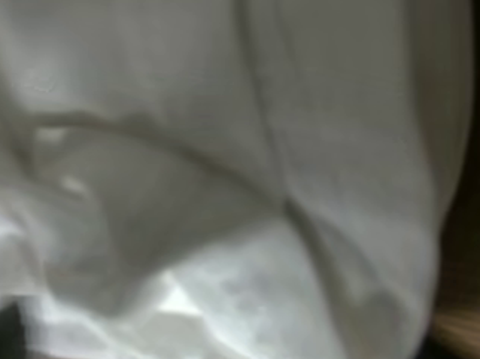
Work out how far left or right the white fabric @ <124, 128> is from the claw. About 0.012 metres to the left, I think.
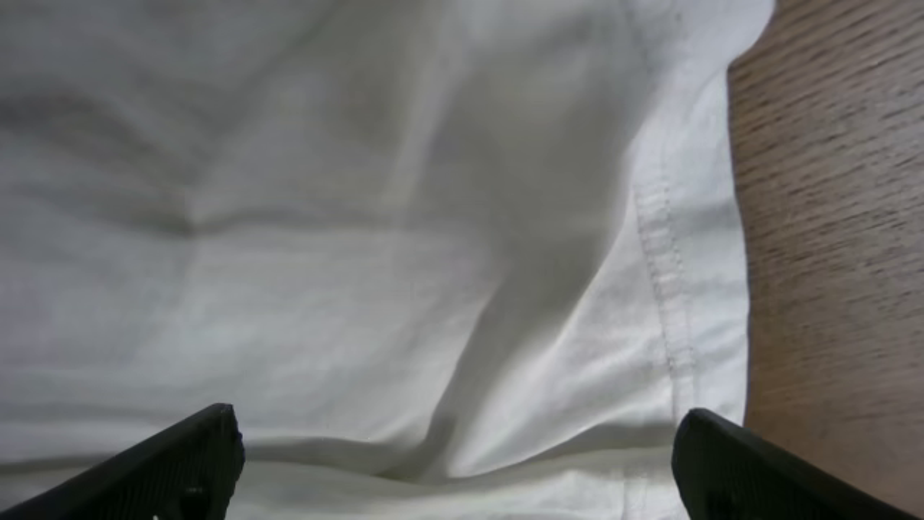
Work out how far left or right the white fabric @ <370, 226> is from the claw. About 0.023 metres to the left, I think.
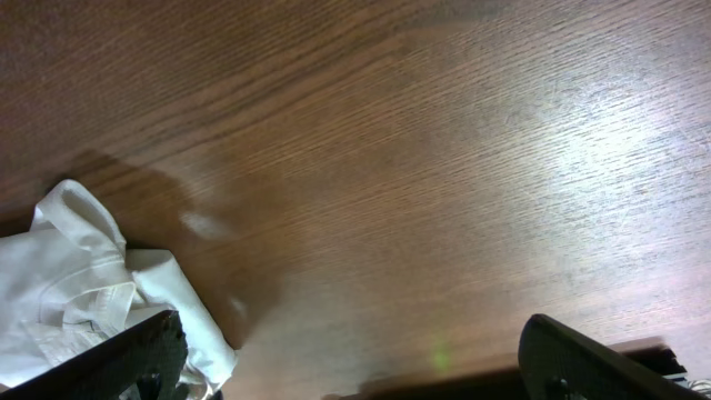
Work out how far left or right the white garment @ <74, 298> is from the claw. About 0.198 metres to the left, I think.
